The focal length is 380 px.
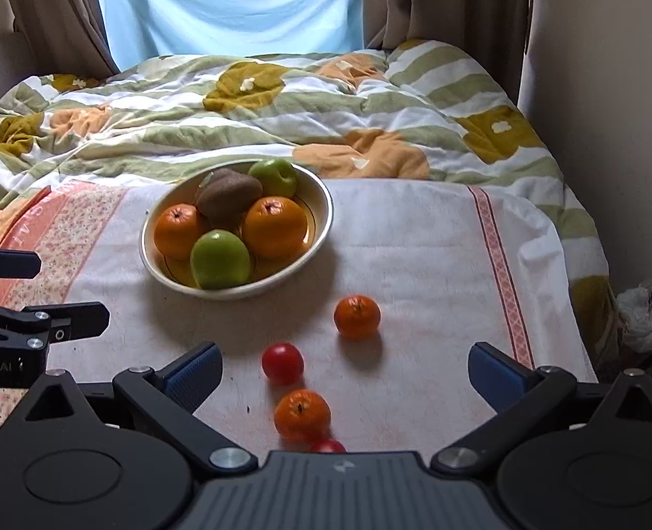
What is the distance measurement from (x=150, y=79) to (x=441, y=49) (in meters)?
0.995

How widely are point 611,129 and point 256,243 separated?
915 millimetres

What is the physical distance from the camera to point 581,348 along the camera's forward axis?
9.08 inches

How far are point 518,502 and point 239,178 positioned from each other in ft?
1.147

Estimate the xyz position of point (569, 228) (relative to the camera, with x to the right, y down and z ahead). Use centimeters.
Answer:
(42.3, -6.2, 57.8)

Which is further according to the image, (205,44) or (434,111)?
(205,44)

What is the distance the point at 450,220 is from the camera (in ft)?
1.315

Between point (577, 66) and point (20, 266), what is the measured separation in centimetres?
124.9

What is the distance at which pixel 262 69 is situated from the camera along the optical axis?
3.281 feet

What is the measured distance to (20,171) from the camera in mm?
869

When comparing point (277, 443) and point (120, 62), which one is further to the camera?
point (120, 62)

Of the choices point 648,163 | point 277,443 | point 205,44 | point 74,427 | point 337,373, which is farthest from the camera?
point 205,44

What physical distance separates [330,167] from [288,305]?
1.549ft

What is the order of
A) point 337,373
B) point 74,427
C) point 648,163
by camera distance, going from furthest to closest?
point 648,163
point 337,373
point 74,427

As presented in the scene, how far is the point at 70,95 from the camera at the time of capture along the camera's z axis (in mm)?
1100

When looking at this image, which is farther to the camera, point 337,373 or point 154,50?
point 154,50

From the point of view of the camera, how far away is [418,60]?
1.034 meters

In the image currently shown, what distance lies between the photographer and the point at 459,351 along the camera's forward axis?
0.298m

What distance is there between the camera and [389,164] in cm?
74.8

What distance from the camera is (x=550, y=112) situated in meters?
1.030

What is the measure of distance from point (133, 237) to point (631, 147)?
3.244ft

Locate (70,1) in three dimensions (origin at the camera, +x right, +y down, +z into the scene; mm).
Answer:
(-1063, -1058, 1040)

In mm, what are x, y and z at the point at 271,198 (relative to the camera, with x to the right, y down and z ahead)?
(-50, -61, 353)
